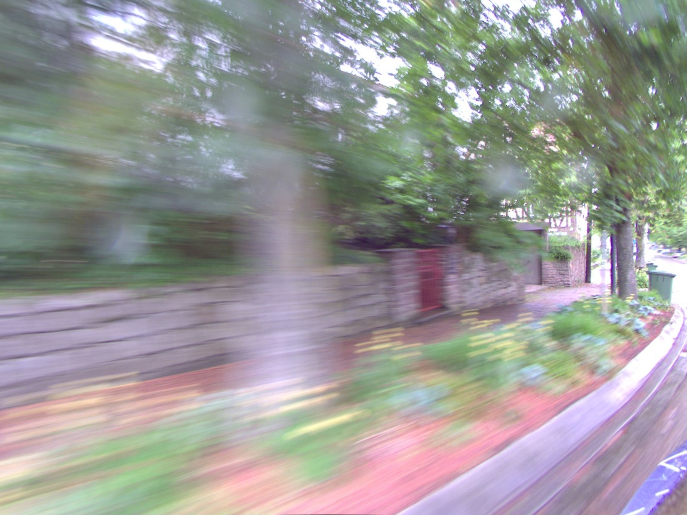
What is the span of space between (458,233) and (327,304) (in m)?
5.35

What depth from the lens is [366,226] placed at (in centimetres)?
1146

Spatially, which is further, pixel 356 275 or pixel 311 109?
pixel 356 275

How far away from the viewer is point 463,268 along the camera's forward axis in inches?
407

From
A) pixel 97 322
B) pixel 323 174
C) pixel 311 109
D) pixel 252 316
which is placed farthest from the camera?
pixel 323 174

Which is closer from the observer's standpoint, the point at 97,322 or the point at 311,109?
the point at 311,109

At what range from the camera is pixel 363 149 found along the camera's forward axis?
2.55 m

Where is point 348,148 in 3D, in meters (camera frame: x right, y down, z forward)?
(0.03, -0.60, 2.45)

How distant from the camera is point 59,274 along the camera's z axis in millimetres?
4463

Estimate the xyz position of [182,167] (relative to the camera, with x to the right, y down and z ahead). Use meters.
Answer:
(-0.58, -0.31, 1.53)

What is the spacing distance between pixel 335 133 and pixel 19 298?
3.53 m

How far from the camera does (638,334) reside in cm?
672

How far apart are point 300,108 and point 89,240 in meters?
4.80

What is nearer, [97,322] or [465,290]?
[97,322]

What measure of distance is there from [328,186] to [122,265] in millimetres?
3414

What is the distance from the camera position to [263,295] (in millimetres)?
6163

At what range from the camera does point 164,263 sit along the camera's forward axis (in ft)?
16.9

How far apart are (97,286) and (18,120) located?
3220 mm

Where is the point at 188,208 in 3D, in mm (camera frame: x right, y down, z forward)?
(-655, -200, 1785)

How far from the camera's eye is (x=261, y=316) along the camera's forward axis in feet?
20.0

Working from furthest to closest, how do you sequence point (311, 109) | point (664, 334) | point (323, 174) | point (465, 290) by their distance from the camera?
point (465, 290) > point (664, 334) > point (323, 174) > point (311, 109)

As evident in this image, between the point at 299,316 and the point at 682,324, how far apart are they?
796 cm

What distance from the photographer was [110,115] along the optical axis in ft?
6.09
